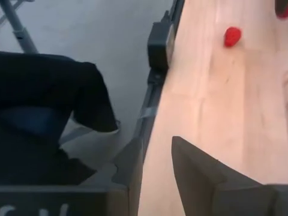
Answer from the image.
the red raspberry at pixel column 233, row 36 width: 2.4 cm
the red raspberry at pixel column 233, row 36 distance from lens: 27.8 cm
